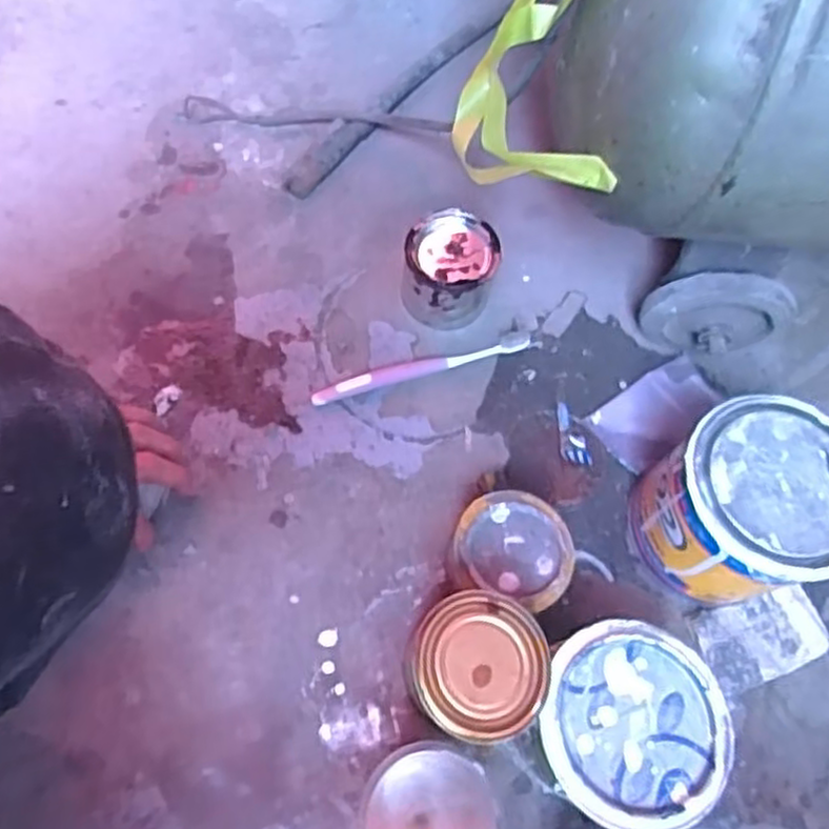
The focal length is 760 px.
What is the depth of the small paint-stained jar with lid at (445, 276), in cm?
60.6
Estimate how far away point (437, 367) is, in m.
0.601
